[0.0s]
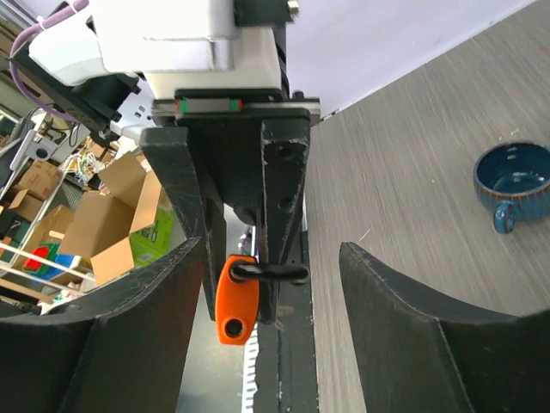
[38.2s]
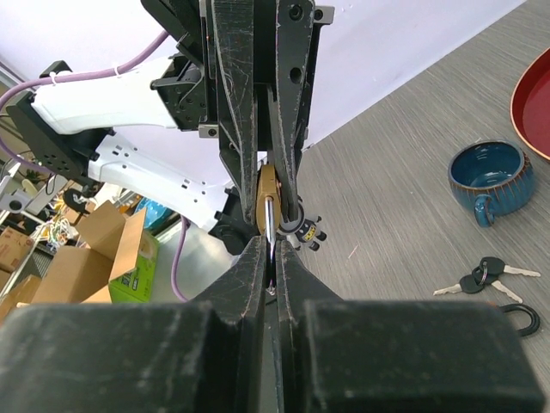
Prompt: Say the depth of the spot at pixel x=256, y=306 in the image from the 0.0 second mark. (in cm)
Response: 16.1 cm.

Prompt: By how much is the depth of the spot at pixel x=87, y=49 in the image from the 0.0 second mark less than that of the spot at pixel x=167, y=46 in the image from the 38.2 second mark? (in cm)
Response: 35.4 cm.

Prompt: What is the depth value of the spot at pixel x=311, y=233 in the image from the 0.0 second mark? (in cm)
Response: 58.0 cm.

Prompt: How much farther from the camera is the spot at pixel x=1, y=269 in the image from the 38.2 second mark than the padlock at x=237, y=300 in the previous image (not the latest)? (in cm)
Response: 310.6 cm.

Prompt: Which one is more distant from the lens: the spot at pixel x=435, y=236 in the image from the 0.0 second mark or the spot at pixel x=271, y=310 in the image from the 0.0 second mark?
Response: The spot at pixel x=435, y=236 in the image from the 0.0 second mark.

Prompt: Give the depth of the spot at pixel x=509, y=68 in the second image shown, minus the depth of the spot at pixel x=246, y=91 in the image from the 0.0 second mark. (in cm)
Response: 37.2 cm.

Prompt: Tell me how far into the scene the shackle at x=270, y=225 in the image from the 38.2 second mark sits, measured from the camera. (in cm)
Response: 15.8 cm.

